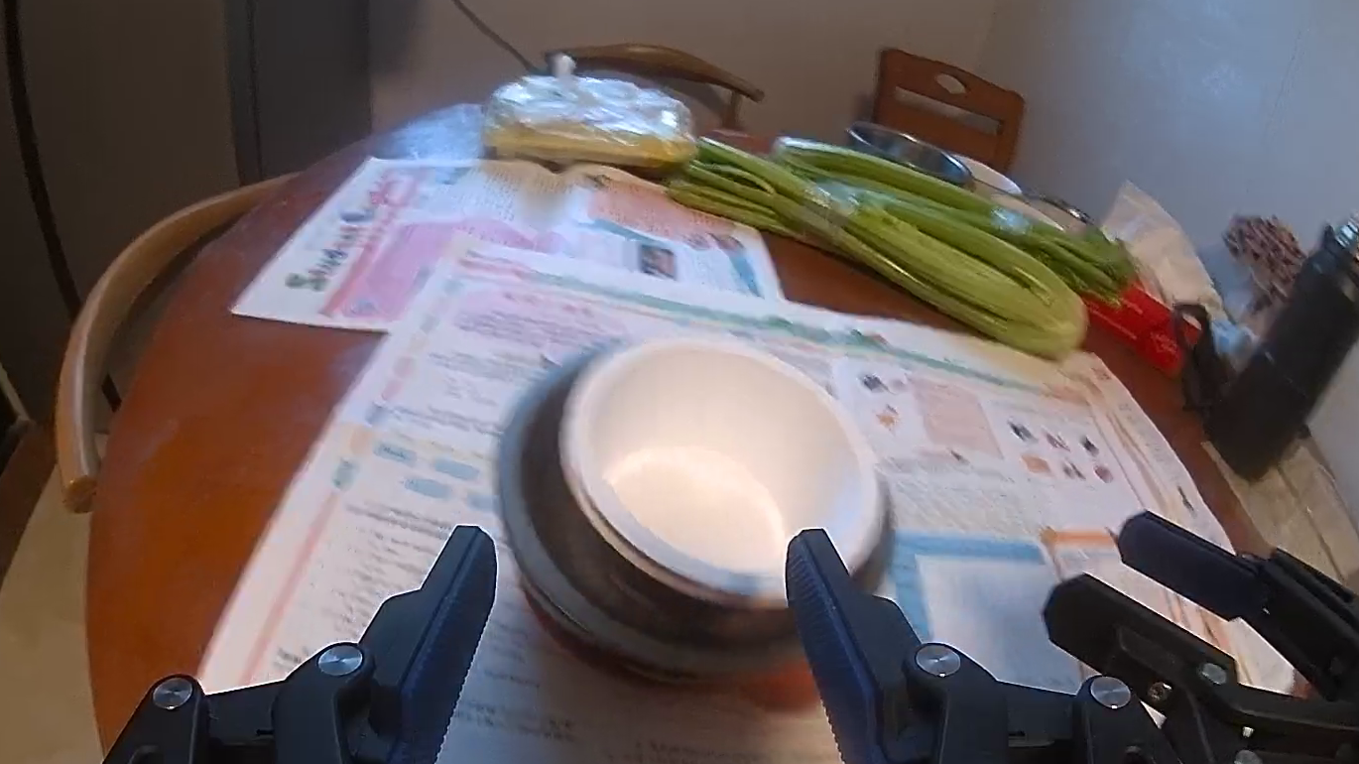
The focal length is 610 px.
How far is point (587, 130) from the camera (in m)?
0.541
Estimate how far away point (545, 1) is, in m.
1.179
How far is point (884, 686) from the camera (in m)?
0.072
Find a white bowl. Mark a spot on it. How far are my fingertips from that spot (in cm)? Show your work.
Where the fingertips would meet: pixel (646, 540), depth ≈ 13.1 cm
White bowl: pixel (698, 451), depth ≈ 24.4 cm
Forward = object depth − fingertip depth = 24.4 − 13.1 = 11.3 cm
Right of the fingertips ≈ 2.1 cm
Down from the fingertips ≈ -0.6 cm
Straight-line distance = √(forward² + right² + down²) = √(11.3² + 2.1² + (-0.6)²) = 11.5 cm
